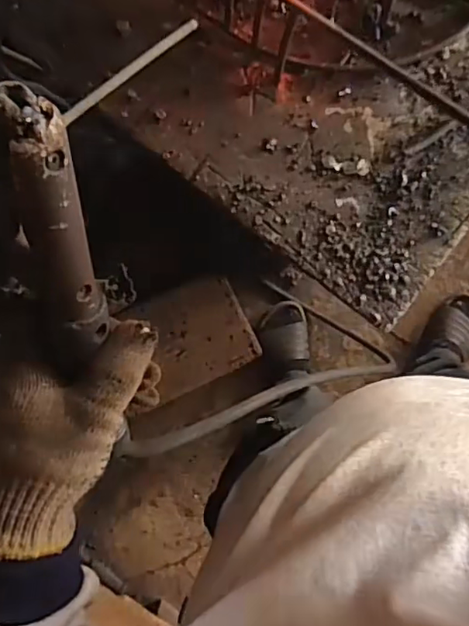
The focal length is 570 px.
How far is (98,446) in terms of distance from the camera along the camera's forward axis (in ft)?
1.00

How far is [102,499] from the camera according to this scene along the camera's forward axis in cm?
128.9

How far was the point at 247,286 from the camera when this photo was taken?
1228 mm

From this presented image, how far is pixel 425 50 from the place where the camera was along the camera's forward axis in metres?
0.36

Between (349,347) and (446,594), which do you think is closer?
(446,594)

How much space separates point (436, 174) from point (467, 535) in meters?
0.21

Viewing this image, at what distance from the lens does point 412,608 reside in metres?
0.22

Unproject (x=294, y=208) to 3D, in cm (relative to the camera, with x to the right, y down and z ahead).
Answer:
(3.7, -6.6, 36.2)

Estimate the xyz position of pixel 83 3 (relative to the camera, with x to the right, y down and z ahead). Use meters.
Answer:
(-0.098, -0.202, 0.362)

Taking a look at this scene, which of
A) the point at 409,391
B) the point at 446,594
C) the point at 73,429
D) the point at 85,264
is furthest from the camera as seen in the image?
the point at 409,391

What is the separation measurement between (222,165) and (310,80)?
0.08 metres

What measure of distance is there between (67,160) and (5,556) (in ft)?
0.67

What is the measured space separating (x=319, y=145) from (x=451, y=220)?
0.09 metres

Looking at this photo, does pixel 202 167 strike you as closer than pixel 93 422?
No

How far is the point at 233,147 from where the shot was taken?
362 mm

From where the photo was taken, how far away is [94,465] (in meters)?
0.31

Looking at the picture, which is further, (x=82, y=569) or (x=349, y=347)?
(x=349, y=347)

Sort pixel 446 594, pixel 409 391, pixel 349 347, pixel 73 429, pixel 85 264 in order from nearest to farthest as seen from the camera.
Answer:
pixel 446 594 → pixel 85 264 → pixel 73 429 → pixel 409 391 → pixel 349 347

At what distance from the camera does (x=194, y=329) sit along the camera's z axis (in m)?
1.14

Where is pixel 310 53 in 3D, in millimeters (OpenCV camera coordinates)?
(48, -166, 363)

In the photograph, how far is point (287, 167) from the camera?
0.36 meters

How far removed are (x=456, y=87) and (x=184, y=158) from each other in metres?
0.17

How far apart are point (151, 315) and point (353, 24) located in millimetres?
824
